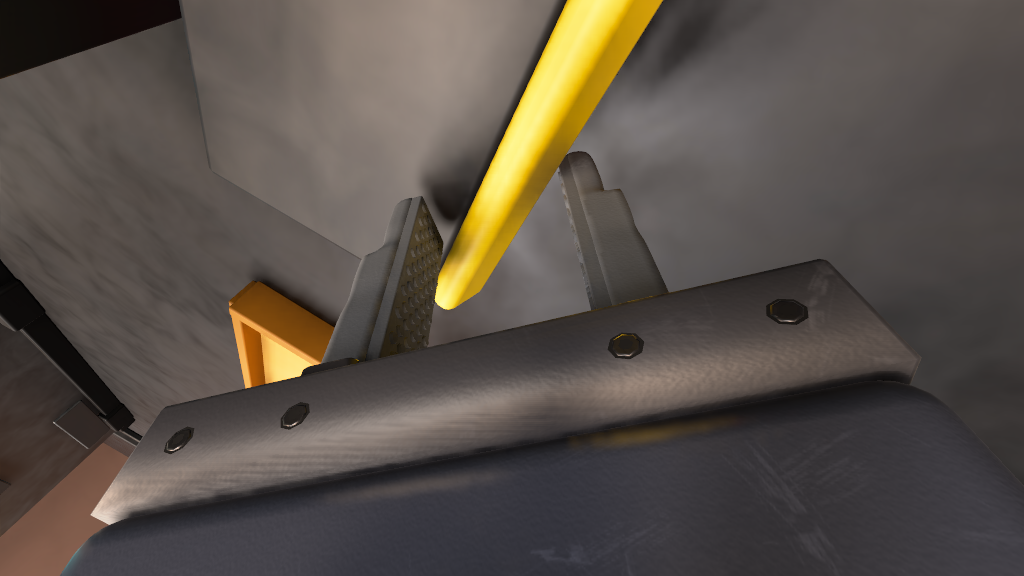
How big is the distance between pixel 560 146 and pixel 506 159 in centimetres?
1.4

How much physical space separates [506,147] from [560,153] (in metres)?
0.02

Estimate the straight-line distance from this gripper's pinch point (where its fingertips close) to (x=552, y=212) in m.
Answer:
0.07

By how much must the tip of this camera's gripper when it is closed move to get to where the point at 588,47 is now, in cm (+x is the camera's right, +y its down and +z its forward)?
(2.0, -1.9, -6.3)

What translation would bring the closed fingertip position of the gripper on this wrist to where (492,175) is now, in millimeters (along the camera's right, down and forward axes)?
(0, -1, -31)

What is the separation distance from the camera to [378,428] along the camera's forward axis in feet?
0.21

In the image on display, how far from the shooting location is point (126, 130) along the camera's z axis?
0.31m

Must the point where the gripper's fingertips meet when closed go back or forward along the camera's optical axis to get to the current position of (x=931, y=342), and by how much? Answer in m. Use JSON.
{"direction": "forward", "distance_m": 0.031}

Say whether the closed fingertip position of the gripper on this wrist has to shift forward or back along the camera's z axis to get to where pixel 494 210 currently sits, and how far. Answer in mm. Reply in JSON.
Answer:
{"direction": "back", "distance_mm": 25}

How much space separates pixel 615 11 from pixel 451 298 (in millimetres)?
106

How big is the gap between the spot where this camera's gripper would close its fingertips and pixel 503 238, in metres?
0.01

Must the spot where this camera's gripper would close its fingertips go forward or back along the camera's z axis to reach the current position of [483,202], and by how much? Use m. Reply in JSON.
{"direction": "back", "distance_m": 0.024}

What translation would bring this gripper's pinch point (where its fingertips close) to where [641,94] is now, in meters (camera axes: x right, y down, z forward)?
(0.051, -0.041, 0.010)

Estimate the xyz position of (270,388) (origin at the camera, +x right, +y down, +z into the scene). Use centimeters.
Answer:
(-4.0, 1.7, 7.6)

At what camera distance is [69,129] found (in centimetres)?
33.7

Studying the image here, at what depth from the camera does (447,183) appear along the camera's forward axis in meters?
0.15

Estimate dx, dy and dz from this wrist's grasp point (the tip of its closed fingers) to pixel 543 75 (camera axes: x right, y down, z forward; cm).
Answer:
(1.2, -1.7, -5.5)

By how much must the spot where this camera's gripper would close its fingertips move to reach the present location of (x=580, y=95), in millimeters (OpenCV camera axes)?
(20, -14, -53)

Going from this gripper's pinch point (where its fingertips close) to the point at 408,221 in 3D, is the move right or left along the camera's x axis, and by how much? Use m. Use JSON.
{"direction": "left", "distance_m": 0.026}

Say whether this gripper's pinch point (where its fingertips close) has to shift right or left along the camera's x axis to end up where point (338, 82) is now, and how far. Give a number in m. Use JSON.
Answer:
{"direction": "left", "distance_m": 0.047}
